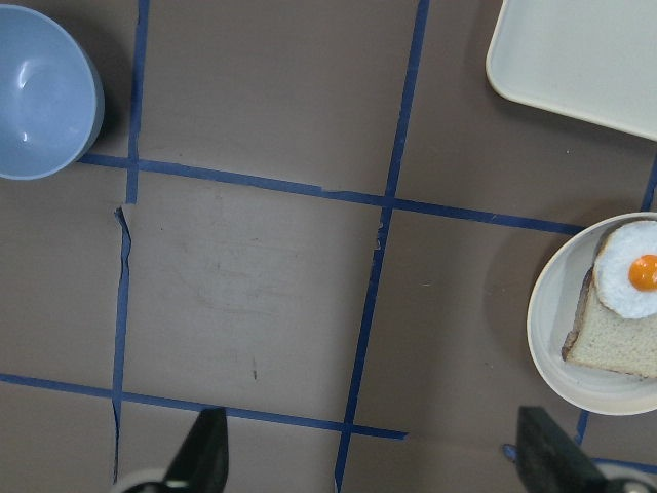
[request] What side-to-side motion aligns the claw with the plate at x=598, y=390? [centimeters] Answer in a sentence.
[reply] The lateral shift required before the jaws line up with the plate at x=598, y=390 is 25.6 cm to the right.
[request] With 60 cm more along my pointing direction, would I still be short of the plate at x=598, y=390? True or false?
[reply] false
[request] does the fried egg fall within 20 cm of gripper tips
True or false?
[reply] false
